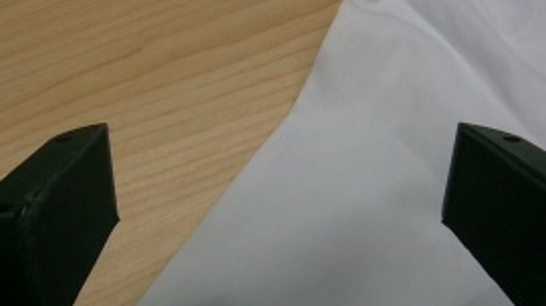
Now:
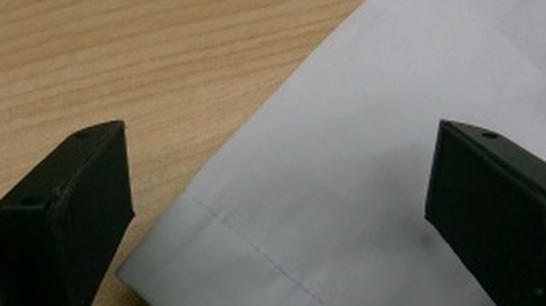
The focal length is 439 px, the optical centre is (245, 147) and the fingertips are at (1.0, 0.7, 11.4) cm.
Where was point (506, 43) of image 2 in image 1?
[405, 149]
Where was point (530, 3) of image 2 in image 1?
[423, 110]
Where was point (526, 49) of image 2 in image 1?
[422, 153]
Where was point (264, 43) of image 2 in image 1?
[200, 167]
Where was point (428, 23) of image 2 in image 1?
[339, 134]
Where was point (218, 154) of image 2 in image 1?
[162, 273]
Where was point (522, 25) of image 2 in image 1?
[417, 131]
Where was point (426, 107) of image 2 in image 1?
[344, 206]
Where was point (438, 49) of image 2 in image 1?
[349, 158]
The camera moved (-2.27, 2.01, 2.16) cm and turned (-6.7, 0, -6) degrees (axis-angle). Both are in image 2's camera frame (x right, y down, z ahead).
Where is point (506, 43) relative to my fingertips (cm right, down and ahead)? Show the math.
In image 1: (405, 149)
Lens distortion: small
Without the rotation = (405, 149) rotated by (6.7, 0, 6) degrees = (407, 114)
Shift in x = 407 - 506 = -99 px
Pixels from centre = 407 - 245 = 162 px
Depth = (focal length * move right - pixels from centre * move ahead) / shift = (439 * (-2.27) - 162 * 2.16) / (-99) = (-996.53 - 349.92) / (-99) = -1346.45 / (-99) = 13.6 cm
Right of the camera = (x - centre x) * depth / focal length = (506 - 245) * 13.6 / 439 = 8.1 cm
Down from the camera = (y - centre y) * depth / focal length = (43 - 147) * 13.6 / 439 = -3.2 cm
Offset = (right, down, depth) - fingertips = (8.1, -3.2, 13.6) - (1.0, 0.7, 11.4) = (7.1, -3.9, 2.2) cm
Between the fingers? no
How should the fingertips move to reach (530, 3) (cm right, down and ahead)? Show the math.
In image 1: (423, 110)
Lens distortion: small
Without the rotation = (423, 110) rotated by (6.7, 0, 6) degrees = (431, 77)
Shift in x = 431 - 530 = -99 px
Pixels from centre = 431 - 245 = 186 px
Depth = (focal length * move right - pixels from centre * move ahead) / shift = (439 * (-2.27) - 186 * 2.16) / (-99) = (-996.53 - 401.76) / (-99) = -1398.29 / (-99) = 14.1 cm
Right of the camera ≈ 9.3 cm
Down from the camera ≈ -4.7 cm
Offset = (right, down, depth) - fingertips = (9.3, -4.7, 14.1) - (1.0, 0.7, 11.4) = (8.3, -5.4, 2.7) cm
Between the fingers? no
